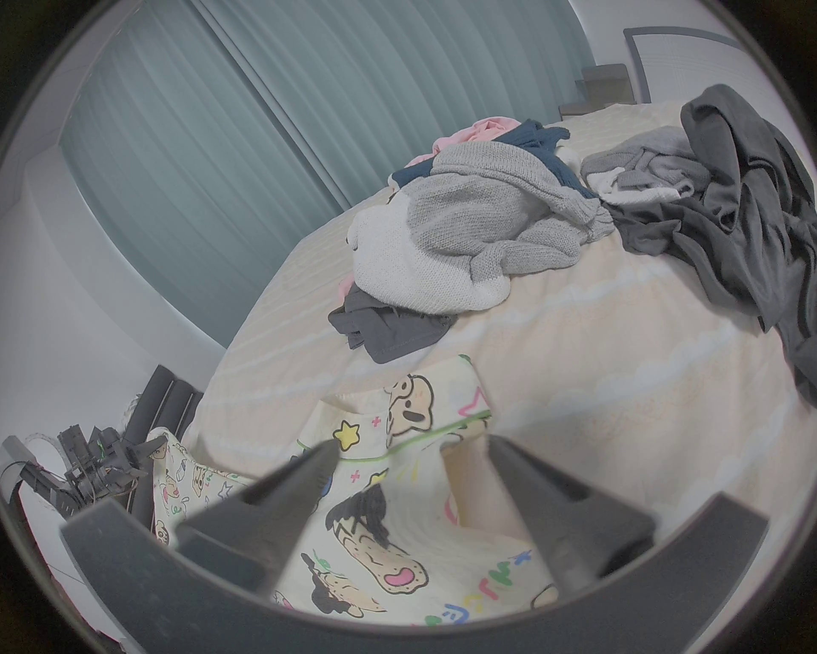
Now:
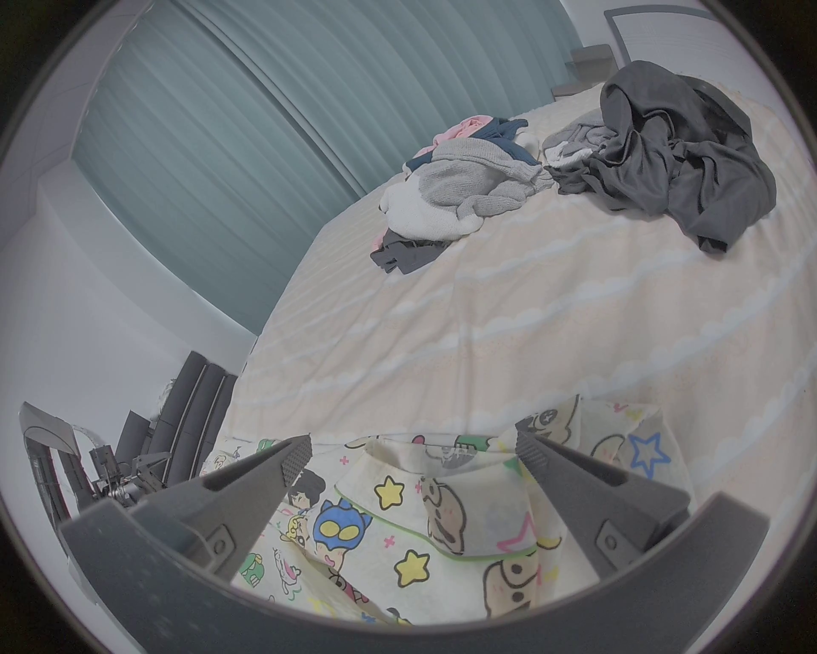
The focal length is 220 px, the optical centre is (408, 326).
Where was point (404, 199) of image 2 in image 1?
[382, 237]
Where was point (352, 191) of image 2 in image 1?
[336, 202]
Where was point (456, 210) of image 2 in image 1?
[470, 265]
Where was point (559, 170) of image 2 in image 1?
[621, 211]
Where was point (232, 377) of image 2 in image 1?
[198, 398]
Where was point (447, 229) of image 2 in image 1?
[451, 299]
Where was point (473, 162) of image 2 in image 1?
[502, 182]
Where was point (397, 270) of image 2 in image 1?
[365, 352]
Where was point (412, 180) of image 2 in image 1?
[398, 204]
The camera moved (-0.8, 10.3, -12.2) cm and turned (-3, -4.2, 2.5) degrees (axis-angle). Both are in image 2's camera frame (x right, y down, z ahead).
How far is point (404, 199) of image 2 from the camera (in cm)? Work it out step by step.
In image 1: (382, 237)
Lens distortion: too large to triangulate
Depth by eye ≈ 30.8 cm
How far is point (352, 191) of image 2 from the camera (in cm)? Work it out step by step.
In image 1: (336, 202)
Lens distortion: too large to triangulate
Depth by eye ≈ 115.8 cm
